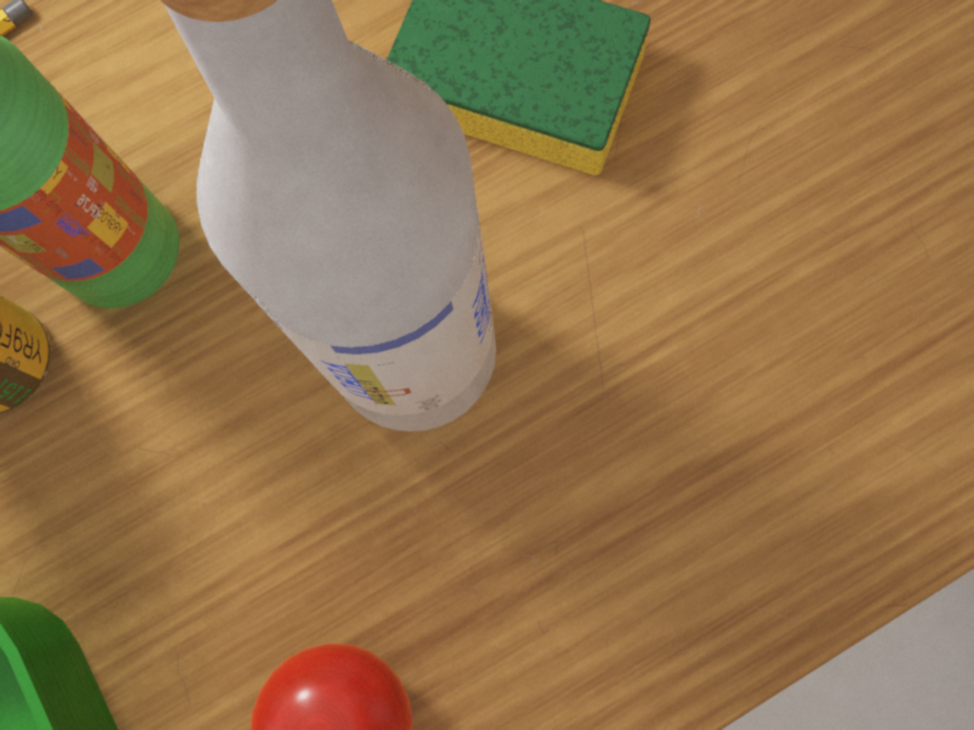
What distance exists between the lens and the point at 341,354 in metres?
0.304

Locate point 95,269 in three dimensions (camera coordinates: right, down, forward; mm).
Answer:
(-166, -41, 414)

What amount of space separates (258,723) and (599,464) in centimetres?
17.6

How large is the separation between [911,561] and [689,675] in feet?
0.352

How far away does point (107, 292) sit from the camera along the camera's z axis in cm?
43.9

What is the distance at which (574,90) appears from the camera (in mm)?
440

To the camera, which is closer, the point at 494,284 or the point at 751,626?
the point at 751,626

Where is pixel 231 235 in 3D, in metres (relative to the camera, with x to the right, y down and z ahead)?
(-0.065, -0.033, 0.248)

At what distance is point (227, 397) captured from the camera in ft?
1.466

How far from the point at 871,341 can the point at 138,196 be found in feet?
1.079

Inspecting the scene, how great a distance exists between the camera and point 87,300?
17.82 inches

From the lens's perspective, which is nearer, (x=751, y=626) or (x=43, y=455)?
(x=751, y=626)

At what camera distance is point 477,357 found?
0.383 meters

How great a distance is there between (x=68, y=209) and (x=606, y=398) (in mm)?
235

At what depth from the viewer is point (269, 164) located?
0.219m

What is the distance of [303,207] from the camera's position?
0.228 m

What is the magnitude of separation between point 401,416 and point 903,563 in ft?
0.729

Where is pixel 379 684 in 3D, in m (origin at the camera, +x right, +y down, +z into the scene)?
(-0.041, 0.122, 0.371)

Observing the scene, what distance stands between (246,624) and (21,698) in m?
0.099

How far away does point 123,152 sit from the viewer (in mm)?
479
